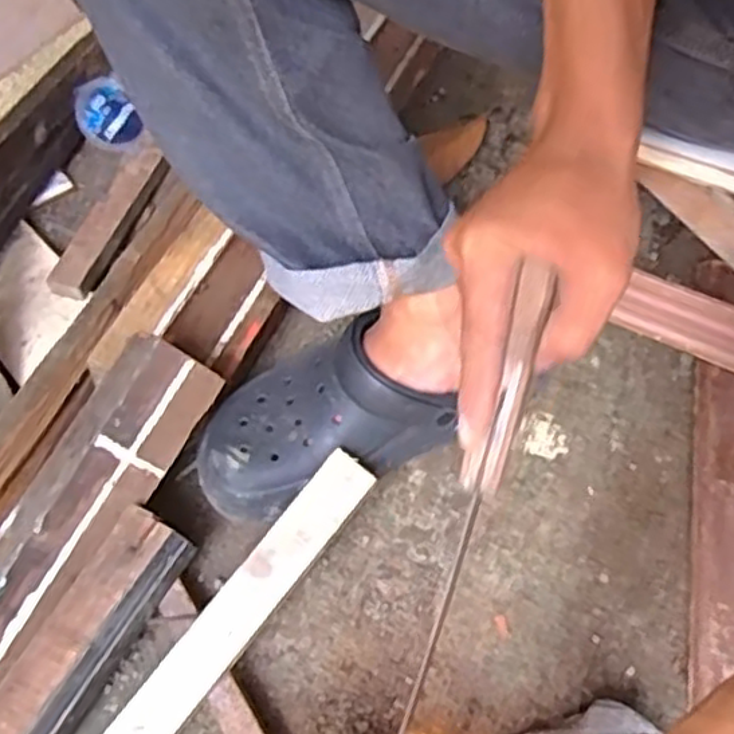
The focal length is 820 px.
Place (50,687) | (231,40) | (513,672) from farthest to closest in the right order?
(513,672) → (50,687) → (231,40)

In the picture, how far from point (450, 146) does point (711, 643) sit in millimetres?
489

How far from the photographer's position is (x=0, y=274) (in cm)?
73.6

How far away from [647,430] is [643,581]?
124 mm

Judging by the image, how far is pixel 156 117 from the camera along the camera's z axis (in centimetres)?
50.1

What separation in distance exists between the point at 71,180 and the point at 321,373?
38.8 centimetres

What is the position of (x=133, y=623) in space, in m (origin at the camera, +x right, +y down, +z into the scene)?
(-0.158, 0.174, 0.548)

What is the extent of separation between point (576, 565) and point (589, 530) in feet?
0.094

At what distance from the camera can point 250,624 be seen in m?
0.535

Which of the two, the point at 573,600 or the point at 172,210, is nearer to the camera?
the point at 573,600

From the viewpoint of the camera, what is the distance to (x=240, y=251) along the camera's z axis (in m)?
0.681

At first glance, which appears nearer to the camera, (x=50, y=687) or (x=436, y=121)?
(x=50, y=687)

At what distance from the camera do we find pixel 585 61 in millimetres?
360

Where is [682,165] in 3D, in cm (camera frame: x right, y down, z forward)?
(19.2, -12.2, 50.6)

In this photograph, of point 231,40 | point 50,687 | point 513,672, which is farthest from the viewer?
point 513,672

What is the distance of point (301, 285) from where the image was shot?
1.738 feet

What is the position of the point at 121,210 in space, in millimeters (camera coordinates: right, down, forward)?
(-226, -144, 763)

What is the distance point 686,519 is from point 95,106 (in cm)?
64.7

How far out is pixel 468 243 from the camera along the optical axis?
35.2 cm

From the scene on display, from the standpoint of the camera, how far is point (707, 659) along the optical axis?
0.545 m

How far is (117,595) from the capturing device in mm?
526

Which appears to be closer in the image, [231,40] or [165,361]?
[231,40]

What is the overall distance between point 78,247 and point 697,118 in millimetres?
521
